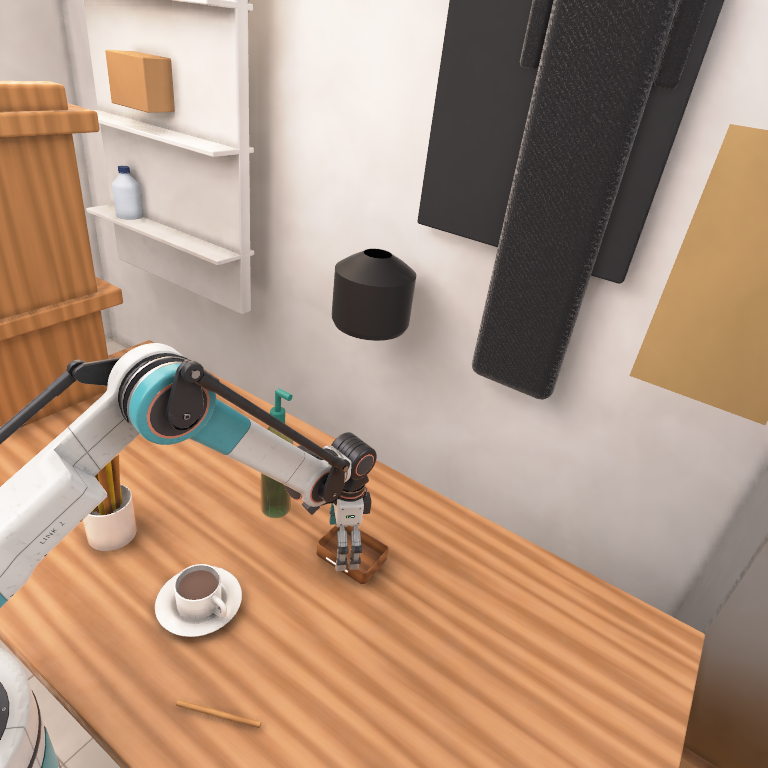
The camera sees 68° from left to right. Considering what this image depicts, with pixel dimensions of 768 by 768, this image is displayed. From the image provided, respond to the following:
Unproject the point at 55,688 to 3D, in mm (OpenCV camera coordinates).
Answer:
(-578, 536, 997)

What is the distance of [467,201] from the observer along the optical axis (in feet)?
5.911

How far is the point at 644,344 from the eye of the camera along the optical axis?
1743mm

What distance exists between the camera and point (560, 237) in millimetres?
1642

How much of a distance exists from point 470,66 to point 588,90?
36.7 centimetres

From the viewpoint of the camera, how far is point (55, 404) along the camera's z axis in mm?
1632

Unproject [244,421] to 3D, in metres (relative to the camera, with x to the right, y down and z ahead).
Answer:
(-0.203, 0.054, 0.823)

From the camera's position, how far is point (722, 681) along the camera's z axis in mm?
1561

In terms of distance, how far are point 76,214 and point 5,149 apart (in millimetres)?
218

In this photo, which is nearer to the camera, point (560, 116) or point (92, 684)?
point (92, 684)

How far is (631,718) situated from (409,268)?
1393 mm

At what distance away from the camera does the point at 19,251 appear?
1391 mm

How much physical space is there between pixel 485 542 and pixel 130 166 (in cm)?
216.7

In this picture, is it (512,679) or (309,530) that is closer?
(512,679)

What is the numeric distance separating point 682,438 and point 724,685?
2.286ft

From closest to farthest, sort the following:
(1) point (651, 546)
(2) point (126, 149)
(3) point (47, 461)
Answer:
(3) point (47, 461)
(1) point (651, 546)
(2) point (126, 149)

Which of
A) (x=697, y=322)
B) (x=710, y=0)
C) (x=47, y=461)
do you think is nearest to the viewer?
(x=47, y=461)

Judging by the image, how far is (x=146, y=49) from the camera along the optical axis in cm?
213.5

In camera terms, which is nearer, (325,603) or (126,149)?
(325,603)

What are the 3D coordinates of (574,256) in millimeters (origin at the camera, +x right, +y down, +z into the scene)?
(551, -369, 1641)

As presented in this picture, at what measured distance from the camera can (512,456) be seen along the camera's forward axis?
2.181 m

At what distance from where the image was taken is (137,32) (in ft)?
6.981

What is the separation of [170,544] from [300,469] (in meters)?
0.521
